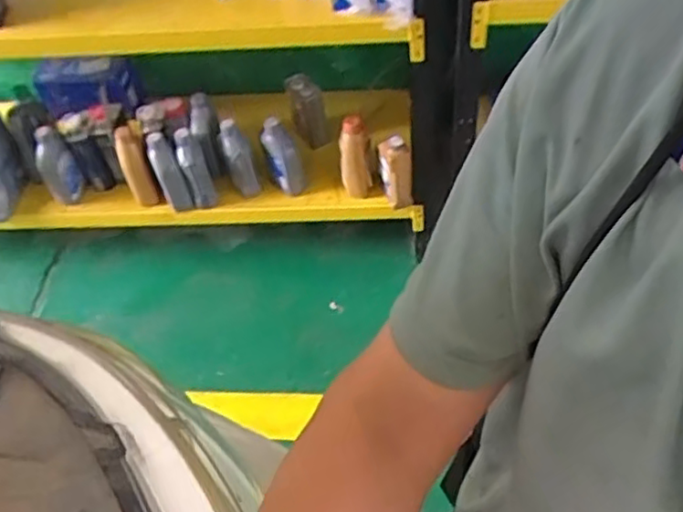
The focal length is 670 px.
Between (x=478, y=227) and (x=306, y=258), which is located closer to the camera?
(x=478, y=227)

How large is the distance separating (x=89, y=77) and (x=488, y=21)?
1.152 metres

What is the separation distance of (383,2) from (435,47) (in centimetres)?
15.3

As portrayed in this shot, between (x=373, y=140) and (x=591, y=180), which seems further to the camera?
(x=373, y=140)

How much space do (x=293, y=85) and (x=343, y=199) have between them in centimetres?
33.8

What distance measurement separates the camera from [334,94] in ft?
6.458

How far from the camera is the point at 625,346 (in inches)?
9.95

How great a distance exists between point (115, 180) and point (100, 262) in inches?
9.47

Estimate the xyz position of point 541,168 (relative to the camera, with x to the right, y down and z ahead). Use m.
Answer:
(0.089, -0.039, 0.293)

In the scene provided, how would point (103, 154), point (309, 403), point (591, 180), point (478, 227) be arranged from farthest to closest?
point (103, 154), point (309, 403), point (478, 227), point (591, 180)

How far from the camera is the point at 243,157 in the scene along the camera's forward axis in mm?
1799

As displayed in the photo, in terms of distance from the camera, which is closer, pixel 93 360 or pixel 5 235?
pixel 93 360

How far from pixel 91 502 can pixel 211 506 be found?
0.300ft

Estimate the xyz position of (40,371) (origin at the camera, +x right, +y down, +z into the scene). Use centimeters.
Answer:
(-26.3, 10.2, 60.1)

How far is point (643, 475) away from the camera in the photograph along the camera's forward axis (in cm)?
26.3

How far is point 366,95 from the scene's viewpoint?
1861mm

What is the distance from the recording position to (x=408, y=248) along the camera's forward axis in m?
1.835

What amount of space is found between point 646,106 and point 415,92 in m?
1.267

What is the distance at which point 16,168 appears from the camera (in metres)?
1.796

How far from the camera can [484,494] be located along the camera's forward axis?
52.5 centimetres

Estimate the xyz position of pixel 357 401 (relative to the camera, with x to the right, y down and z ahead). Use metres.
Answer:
(0.009, 0.081, 0.373)

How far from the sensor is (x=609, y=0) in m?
0.284

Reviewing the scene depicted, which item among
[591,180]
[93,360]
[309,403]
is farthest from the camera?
[309,403]
